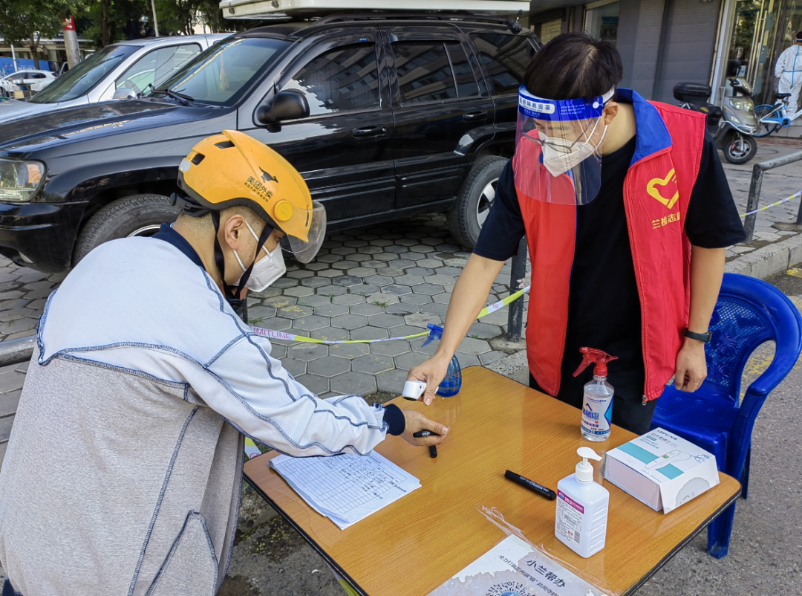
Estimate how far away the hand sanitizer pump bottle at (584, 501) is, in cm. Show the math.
Endpoints: (586, 447), (580, 555)
True size ≈ 24.4 cm
Size in the image = √((586 - 580)² + (555 - 447)²) = 108 px
Focal length ≈ 590 px
Distance from the camera = focal length × true size / size in the image = 590 × 24.4 / 108 = 133.3 cm
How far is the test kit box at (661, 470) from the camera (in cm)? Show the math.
Endpoints: (606, 452), (719, 482)
True size ≈ 30.7 cm
Size in the image = √((719 - 606)² + (482 - 452)²) = 117 px
Distance from the camera = focal length × true size / size in the image = 590 × 30.7 / 117 = 154.8 cm
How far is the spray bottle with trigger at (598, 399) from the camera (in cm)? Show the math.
Endpoints: (597, 348), (589, 440)
True size ≈ 28.1 cm
Size in the image = √((597 - 589)² + (440 - 348)²) = 92 px
Distance from the camera = focal length × true size / size in the image = 590 × 28.1 / 92 = 180.2 cm
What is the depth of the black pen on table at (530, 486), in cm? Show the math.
Endpoints: (505, 472), (555, 497)
True size ≈ 15.1 cm
Size in the image = √((555 - 505)² + (497 - 472)²) = 56 px
Distance from the camera = focal length × true size / size in the image = 590 × 15.1 / 56 = 159.1 cm
